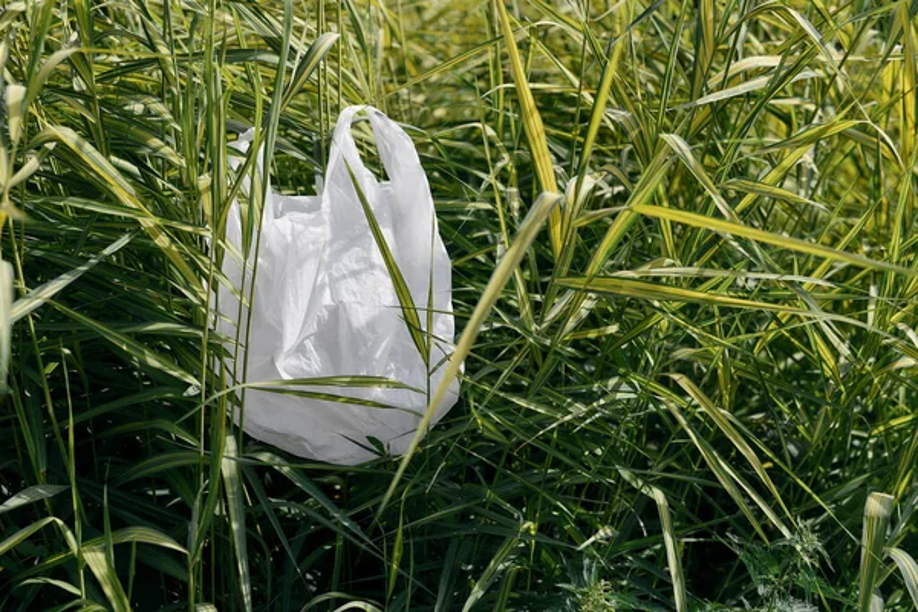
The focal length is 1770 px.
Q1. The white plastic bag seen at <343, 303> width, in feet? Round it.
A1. I'd estimate 1 foot.

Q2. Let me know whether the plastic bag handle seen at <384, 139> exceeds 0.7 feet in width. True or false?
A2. False.

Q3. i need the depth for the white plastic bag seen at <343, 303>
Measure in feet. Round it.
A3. Roughly 7 feet from the viewpoint.

